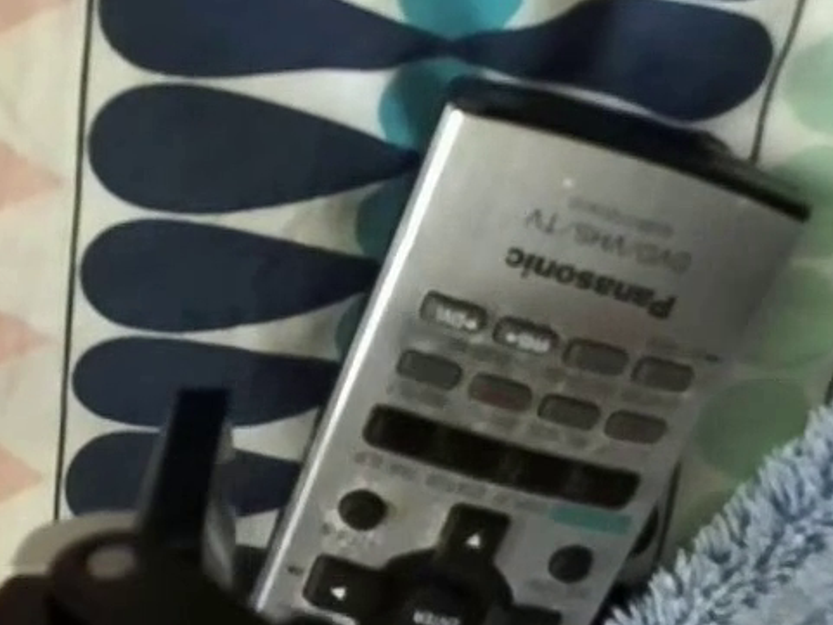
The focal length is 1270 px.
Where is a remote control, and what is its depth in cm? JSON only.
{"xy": [589, 236], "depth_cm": 16.9}
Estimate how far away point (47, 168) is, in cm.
17.7
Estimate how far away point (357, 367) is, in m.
0.178
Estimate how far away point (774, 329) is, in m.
0.185
